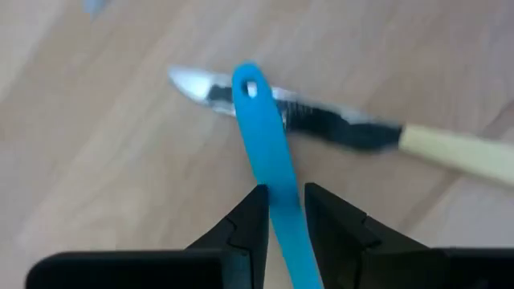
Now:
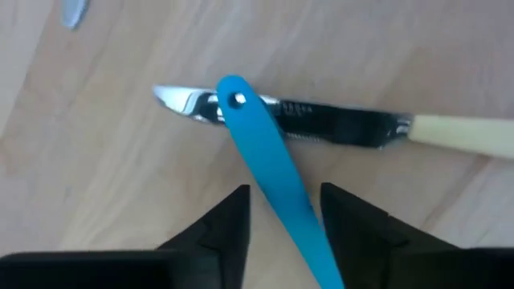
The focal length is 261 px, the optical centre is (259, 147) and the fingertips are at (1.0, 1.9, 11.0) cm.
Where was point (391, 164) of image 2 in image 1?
[377, 168]
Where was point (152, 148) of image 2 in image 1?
[147, 128]
